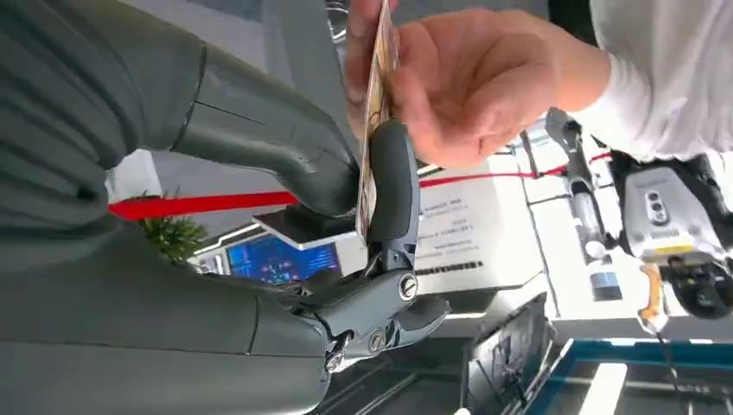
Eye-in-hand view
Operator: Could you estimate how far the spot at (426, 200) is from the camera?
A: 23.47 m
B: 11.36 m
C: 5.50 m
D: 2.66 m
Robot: C
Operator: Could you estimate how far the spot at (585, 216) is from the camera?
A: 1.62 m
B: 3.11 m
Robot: A
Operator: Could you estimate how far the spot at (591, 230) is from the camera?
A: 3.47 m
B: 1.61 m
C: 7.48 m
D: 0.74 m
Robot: B
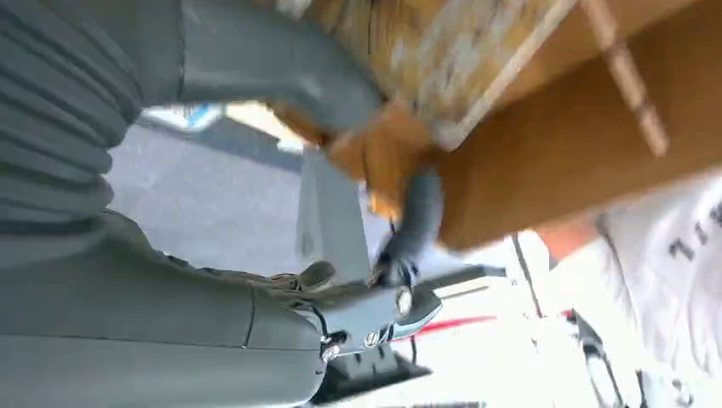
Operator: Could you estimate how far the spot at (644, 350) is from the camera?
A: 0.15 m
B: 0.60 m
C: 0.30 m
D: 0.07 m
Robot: B
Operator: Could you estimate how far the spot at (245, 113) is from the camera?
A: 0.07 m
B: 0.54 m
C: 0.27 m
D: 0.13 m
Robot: C
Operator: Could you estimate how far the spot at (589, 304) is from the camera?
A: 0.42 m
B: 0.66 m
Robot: B
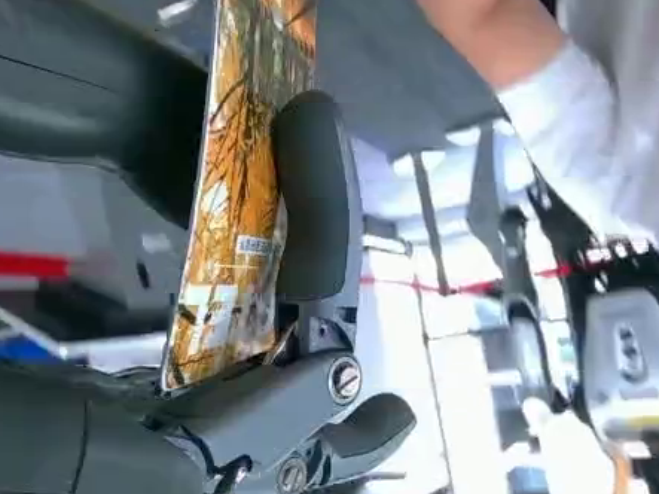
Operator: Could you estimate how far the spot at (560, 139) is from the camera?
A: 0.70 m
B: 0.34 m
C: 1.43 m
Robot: A
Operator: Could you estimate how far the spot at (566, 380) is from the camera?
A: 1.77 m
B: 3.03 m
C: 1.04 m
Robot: A
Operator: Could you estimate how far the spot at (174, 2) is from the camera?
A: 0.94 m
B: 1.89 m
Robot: B
